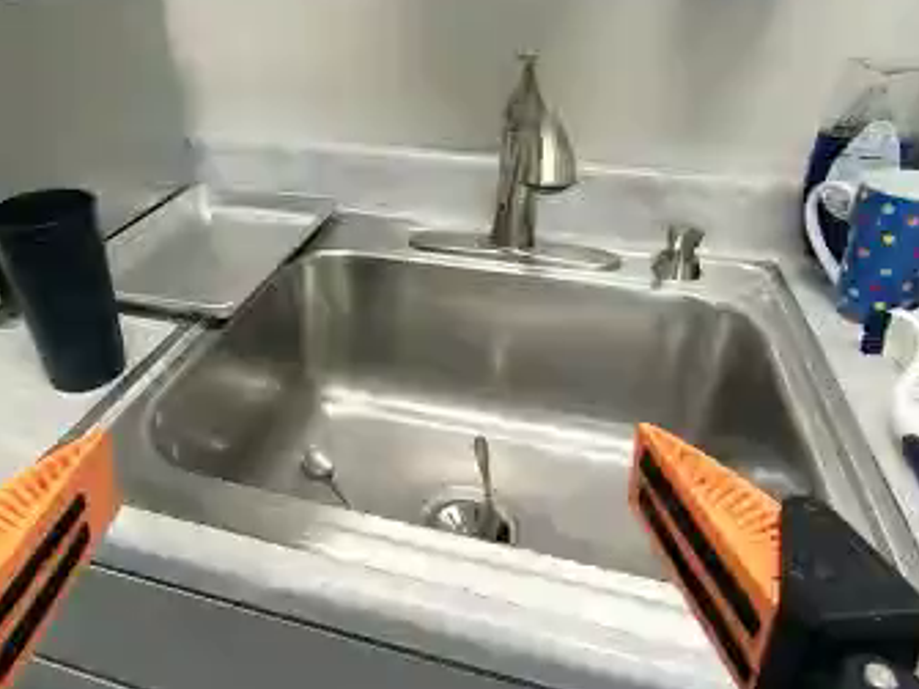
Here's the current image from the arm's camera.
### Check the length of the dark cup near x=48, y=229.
6.9 inches

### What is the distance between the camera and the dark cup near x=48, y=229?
20.3 inches

